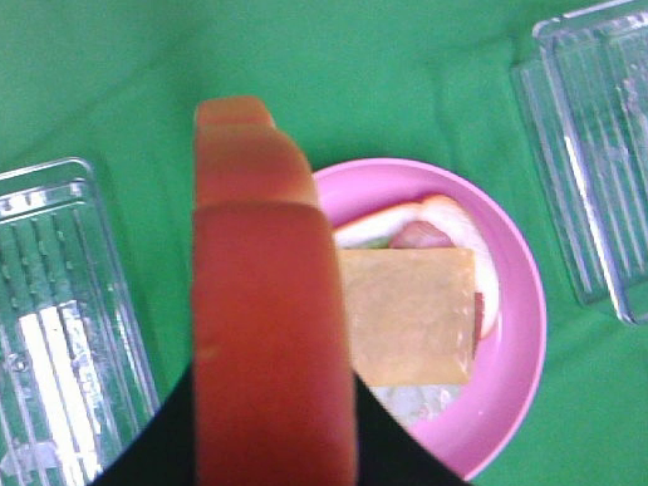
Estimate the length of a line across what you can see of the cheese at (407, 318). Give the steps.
Real size ≈ 8.0 cm
Edge pixels: (405, 249), (410, 385)
Size in pixels = √((410 - 405)² + (385 - 249)²) = 136 px
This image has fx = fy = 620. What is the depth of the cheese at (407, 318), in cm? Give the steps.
Distance = focal length × real size / size in pixels = 620 × 8.0 / 136 = 36.5 cm
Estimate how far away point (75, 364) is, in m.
0.356
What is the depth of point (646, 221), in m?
0.435
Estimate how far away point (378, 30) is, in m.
0.398
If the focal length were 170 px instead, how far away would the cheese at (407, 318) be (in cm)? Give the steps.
Distance = focal length × real size / size in pixels = 170 × 8.0 / 136 = 10.0 cm
